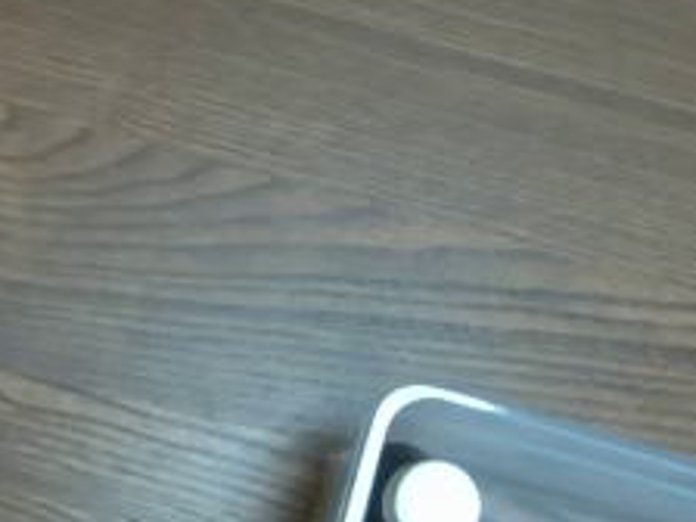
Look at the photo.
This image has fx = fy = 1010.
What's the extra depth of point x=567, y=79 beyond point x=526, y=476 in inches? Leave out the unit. 3.2
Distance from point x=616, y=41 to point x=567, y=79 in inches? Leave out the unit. 1.4
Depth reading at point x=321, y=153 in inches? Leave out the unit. 19.6
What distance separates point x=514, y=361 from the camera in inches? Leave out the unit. 19.5
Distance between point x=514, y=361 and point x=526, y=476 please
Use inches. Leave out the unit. 2.3
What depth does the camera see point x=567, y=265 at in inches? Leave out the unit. 20.3
